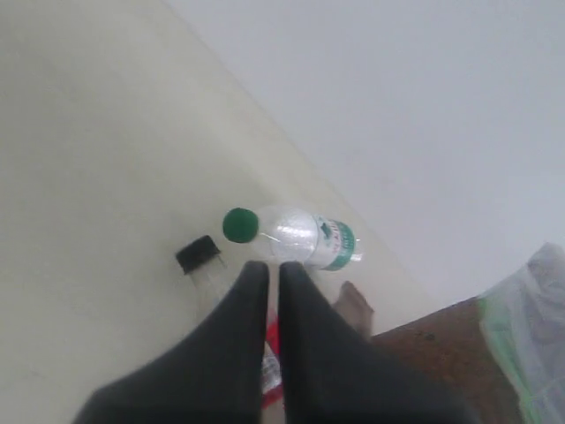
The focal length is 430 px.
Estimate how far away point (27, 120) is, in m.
0.30
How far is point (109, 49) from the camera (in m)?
0.42
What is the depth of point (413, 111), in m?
0.54
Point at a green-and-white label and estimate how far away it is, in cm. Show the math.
Location: (334, 251)
Endpoints: (328, 270), (336, 221)
Apparent span = √((336 − 328)² + (270 − 221)²) = 50 px
Physical span ≈ 4.8 cm
Distance from the camera = focal length × physical span ÷ apparent span = 430 × 4.8 ÷ 50 = 41.3 cm
